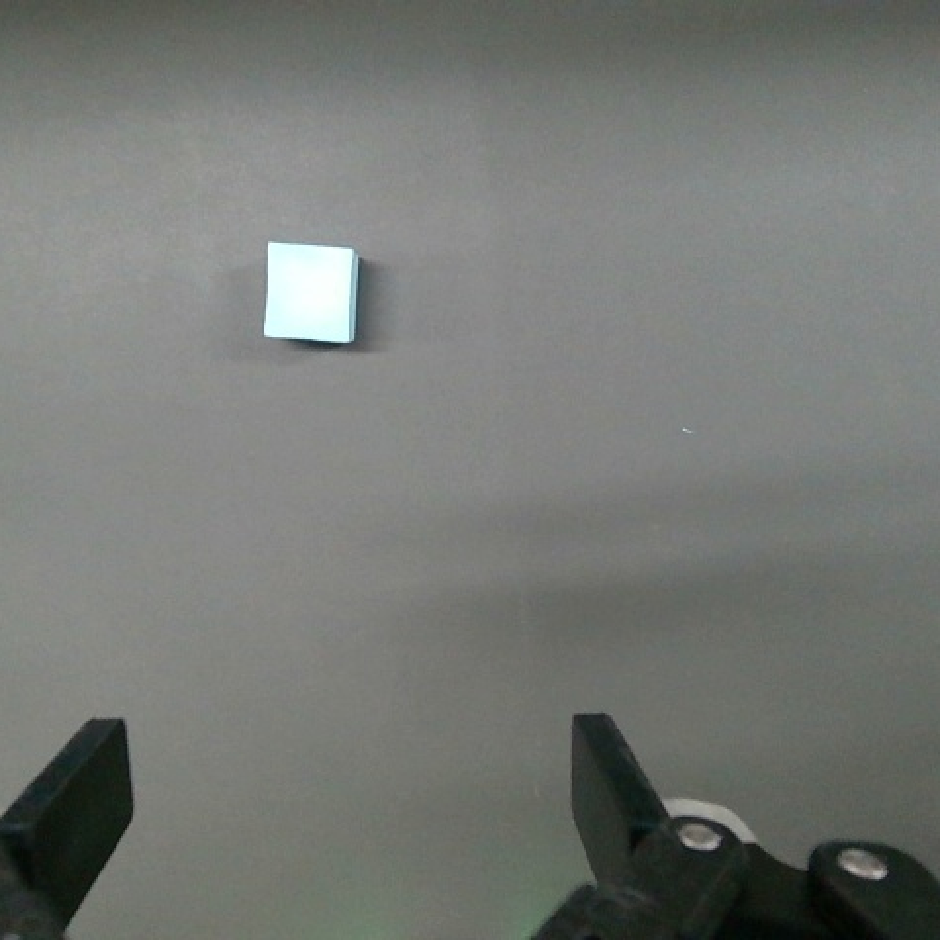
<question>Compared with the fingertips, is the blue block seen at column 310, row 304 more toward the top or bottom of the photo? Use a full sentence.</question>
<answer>The blue block seen at column 310, row 304 is nearer the top of the photo than the fingertips.</answer>
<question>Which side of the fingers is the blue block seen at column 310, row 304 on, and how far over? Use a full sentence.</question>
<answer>To line the gripper up with the blue block seen at column 310, row 304, it needs to move 5.2cm to the left.</answer>
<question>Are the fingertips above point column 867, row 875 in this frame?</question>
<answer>Yes.</answer>
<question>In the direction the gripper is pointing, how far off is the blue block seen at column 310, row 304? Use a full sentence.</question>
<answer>The approach depth from the fingertips to the blue block seen at column 310, row 304 is about 35.9cm.</answer>
